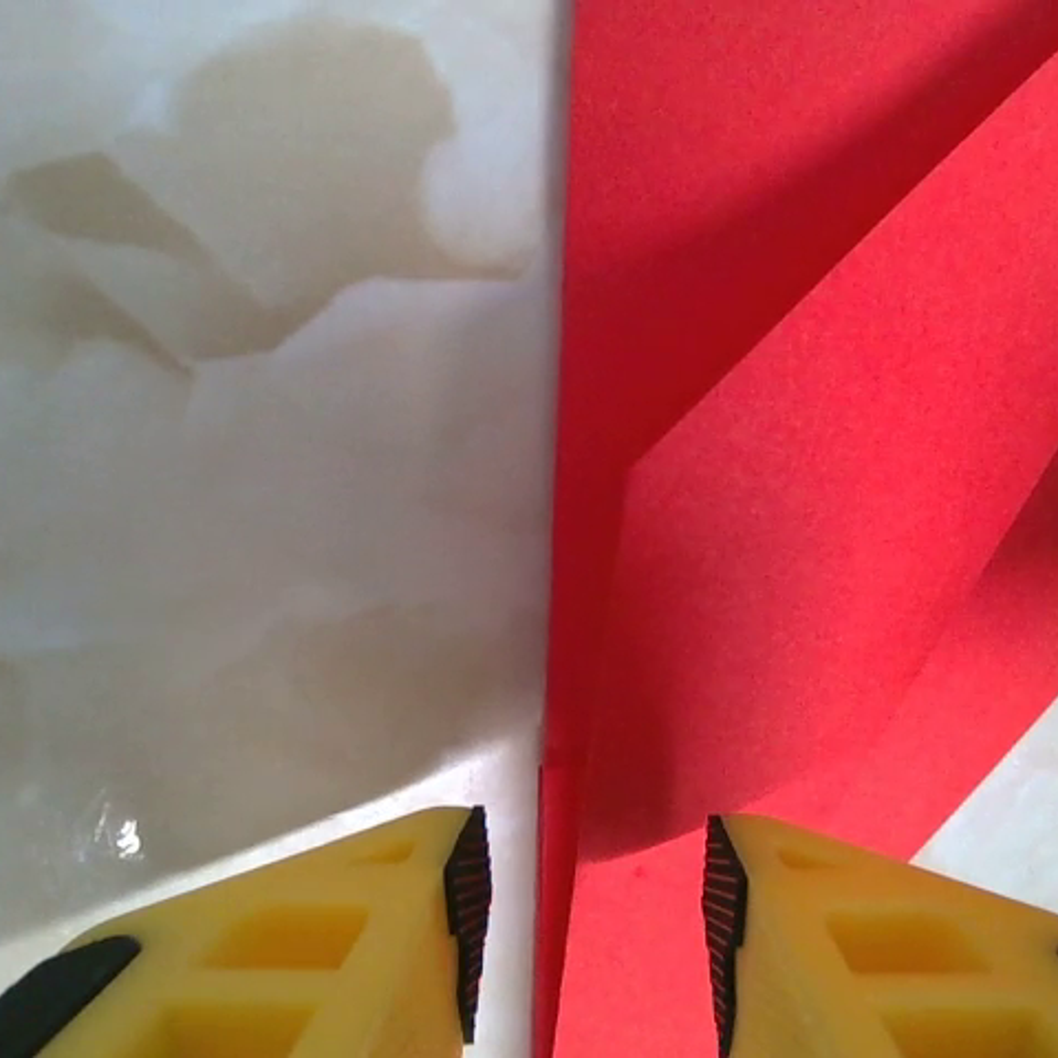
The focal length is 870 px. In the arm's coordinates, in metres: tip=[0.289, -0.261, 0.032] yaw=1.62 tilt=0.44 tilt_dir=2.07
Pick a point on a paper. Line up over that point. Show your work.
Paper: pixel (827, 554)
Spot straight below the gripper: (552, 785)
Offset right in the picture ≈ 0.029 m
Offset up in the picture ≈ 0.030 m
Picture right, in the arm's axes = (cos(yaw), sin(yaw)) = (cos(1.62), sin(1.62)) = (-0.049, 0.999)
Picture up, in the arm's axes = (-sin(yaw), cos(yaw)) = (-0.999, -0.049)
Move = offset right × picture right + offset up × picture up = 0.029 × (-0.049, 0.999) + 0.030 × (-0.999, -0.049) = (-0.031, 0.028) m
Goal = tip + move = (0.289, -0.261) + (-0.031, 0.028) = (0.258, -0.233) m
Distance to move = √((-0.031)² + 0.028²) = 0.042 m
Lined up before the move (within 0.02 m)? 0.042 ≥ 0.02, so no
